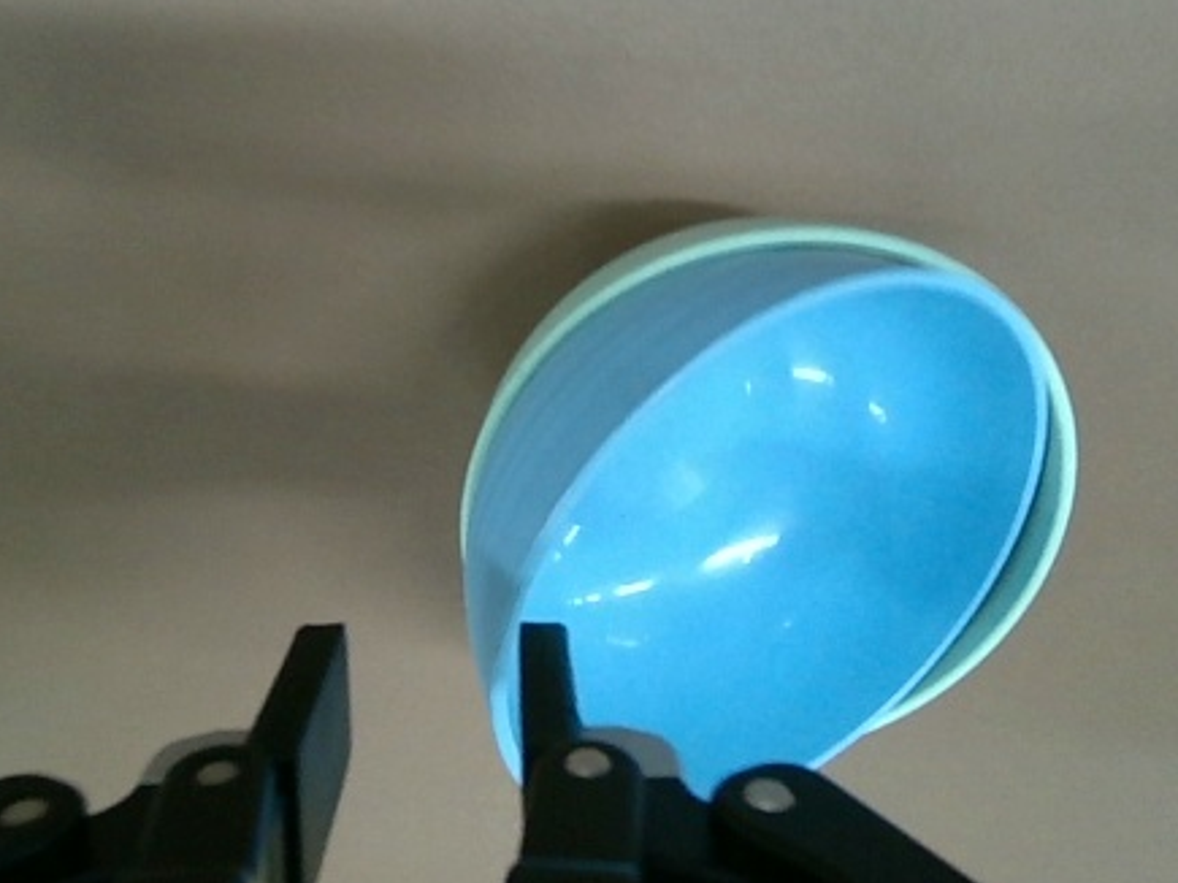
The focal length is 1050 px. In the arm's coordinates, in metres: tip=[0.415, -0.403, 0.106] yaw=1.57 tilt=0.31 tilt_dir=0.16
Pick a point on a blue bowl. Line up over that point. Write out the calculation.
Blue bowl: pixel (756, 464)
Where the gripper would land: (433, 364)
Offset right in the image ~ 0.079 m
Offset up in the image ~ -0.019 m
Image right, in the arm's axes = (cos(yaw), sin(yaw)) = (cos(1.57), sin(1.57)) = (0.001, 1.000)
Image up, in the arm's axes = (-sin(yaw), cos(yaw)) = (-1.000, 0.001)
Move = offset right * image right + offset up * image up = 0.079 * (0.001, 1.000) + (-0.019) * (-1.000, 0.001) = (0.019, 0.079) m
Goal = tip + move = (0.415, -0.403) + (0.019, 0.079) = (0.434, -0.324) m
Distance to move = sqrt(0.019**2 + 0.079**2) = 0.081 m
Lined up before the move (within 0.02 m)? 0.081 >= 0.02, so no
